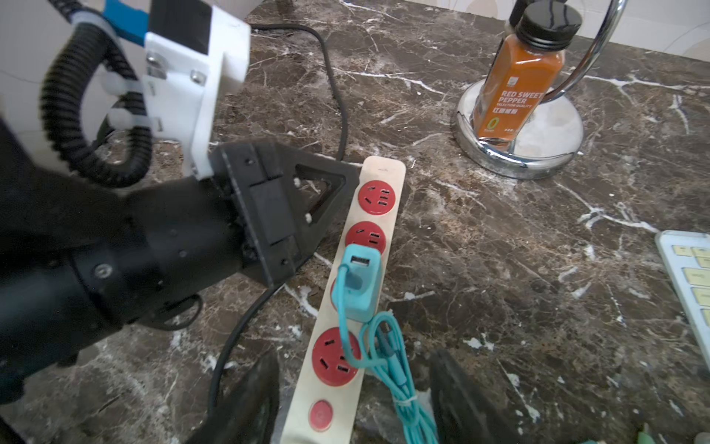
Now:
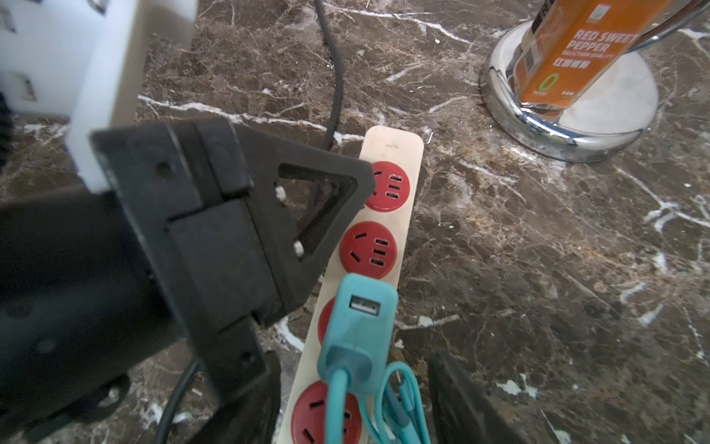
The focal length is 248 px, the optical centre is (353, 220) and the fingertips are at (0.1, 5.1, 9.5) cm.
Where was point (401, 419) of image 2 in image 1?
[388, 351]
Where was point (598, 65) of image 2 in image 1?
[523, 112]
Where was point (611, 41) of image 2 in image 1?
[527, 97]
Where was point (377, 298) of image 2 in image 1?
[367, 257]
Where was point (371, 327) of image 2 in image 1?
[364, 273]
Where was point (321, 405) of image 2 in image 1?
[332, 343]
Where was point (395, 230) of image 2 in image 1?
[385, 227]
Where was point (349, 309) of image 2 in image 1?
[350, 263]
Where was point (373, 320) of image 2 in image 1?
[365, 268]
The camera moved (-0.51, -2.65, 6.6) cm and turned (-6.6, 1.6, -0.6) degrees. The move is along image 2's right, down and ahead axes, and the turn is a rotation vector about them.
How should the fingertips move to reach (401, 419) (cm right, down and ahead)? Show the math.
Match in image 1: (388, 351)
Lens distortion: small
With the camera's turn undone = (388, 351) rotated by (6.6, -1.6, 0.6) degrees = (378, 316)
Parallax in y = 316 − 419 = -103 px
Pixels from centre = 316 − 220 = 96 px
Depth = (focal length × move down − pixels from centre × move ahead) ÷ parallax = (248 × (-2.65) − 96 × 6.6) ÷ (-103) = (-657.2 − 633.6) ÷ (-103) = -1290.8 ÷ (-103) = 12.5 cm
Right of the camera ≈ 2.4 cm
Down from the camera ≈ 9.4 cm
Offset = (right, down, depth) − fingertips = (2.4, 9.4, 12.5) − (0.1, 5.1, 9.5) = (2.3, 4.3, 3.0) cm
Is that point where the fingertips would close? no
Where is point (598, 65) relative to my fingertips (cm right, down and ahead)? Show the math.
Match in image 1: (523, 112)
Lens distortion: small
With the camera's turn undone = (523, 112) rotated by (6.6, -1.6, 0.6) degrees = (524, 80)
Parallax in x = 524 − 598 = -74 px
Pixels from centre = 524 − 353 = 171 px
Depth = (focal length × move right − pixels from centre × move ahead) ÷ parallax = (248 × (-0.51) − 171 × 6.6) ÷ (-74) = (-126.48 − 1128.6) ÷ (-74) = -1255.08 ÷ (-74) = 17.0 cm
Right of the camera ≈ 16.8 cm
Down from the camera ≈ -9.9 cm
Offset = (right, down, depth) − fingertips = (16.8, -9.9, 17.0) − (0.1, 5.1, 9.5) = (16.7, -15.0, 7.5) cm
Is that point where the fingertips would close? no
